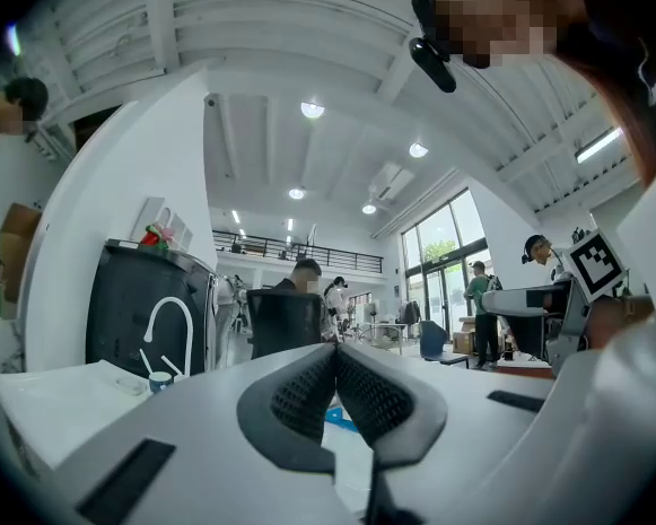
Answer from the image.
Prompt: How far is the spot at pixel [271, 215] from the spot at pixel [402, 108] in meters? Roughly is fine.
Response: The distance is about 6.3m.

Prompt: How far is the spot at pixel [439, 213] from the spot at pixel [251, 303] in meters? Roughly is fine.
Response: The distance is about 6.6m.

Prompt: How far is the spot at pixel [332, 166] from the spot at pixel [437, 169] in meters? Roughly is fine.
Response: The distance is about 3.6m.

